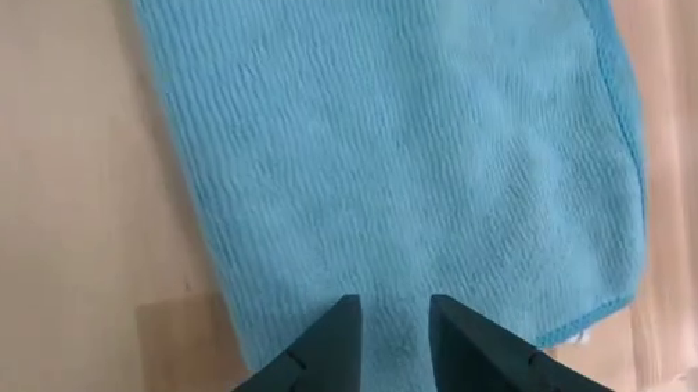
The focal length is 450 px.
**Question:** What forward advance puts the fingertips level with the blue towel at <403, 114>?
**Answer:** The blue towel at <403, 114>: 3 cm.

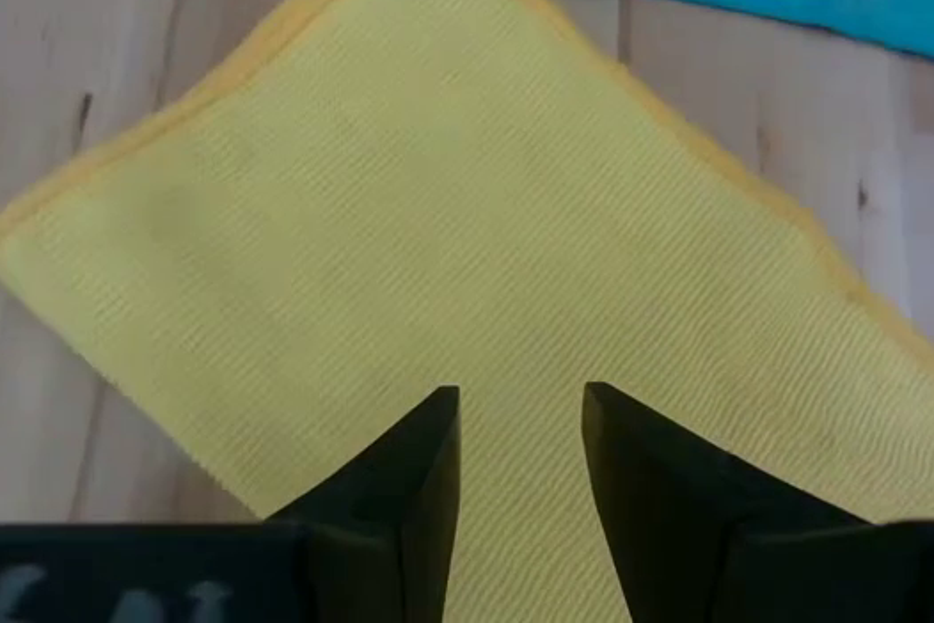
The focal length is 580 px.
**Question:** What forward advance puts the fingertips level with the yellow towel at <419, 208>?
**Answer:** The yellow towel at <419, 208>: 5 cm.

